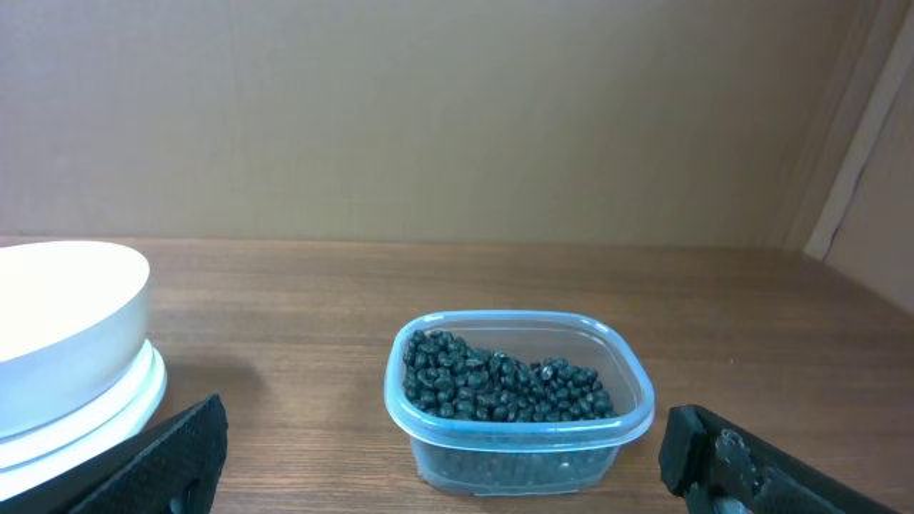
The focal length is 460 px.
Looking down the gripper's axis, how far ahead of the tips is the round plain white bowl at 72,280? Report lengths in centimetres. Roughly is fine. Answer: Approx. 24 cm
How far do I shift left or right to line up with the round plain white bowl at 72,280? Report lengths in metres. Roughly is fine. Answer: Left by 0.30 m
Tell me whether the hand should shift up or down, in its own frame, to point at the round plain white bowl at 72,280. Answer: Down
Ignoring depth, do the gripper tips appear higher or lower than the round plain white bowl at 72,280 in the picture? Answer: Lower
